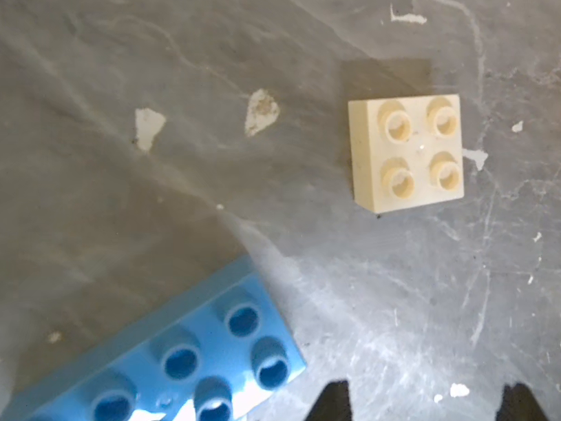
Is the spot at <7, 215> at less than 30 cm from the camera? Yes or no? -> Yes.
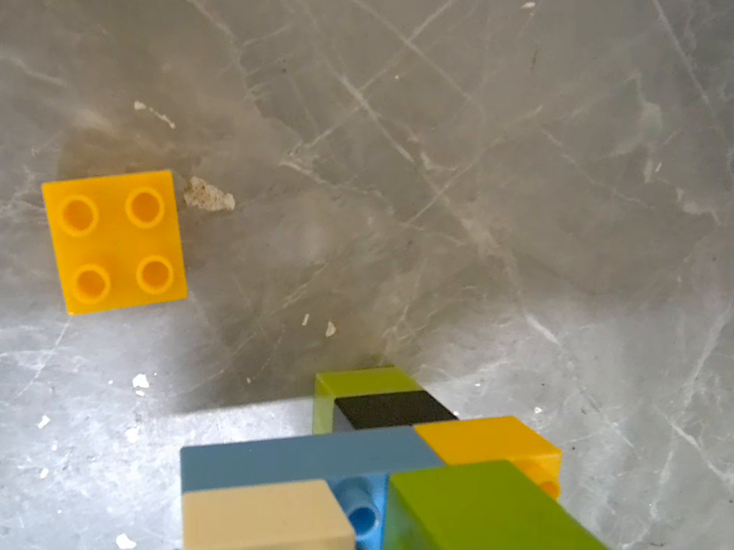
Is the spot at <442, 160> at less than 40 cm from the camera? Yes or no? -> Yes.
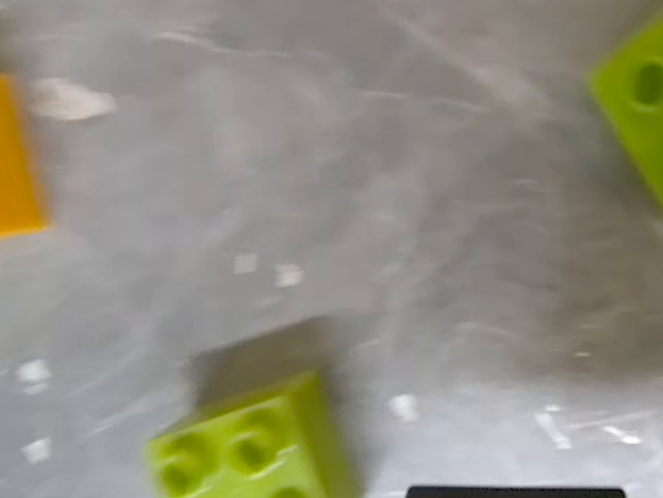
Is the spot at <199, 182> at less than 30 cm from the camera? Yes or no? -> Yes.
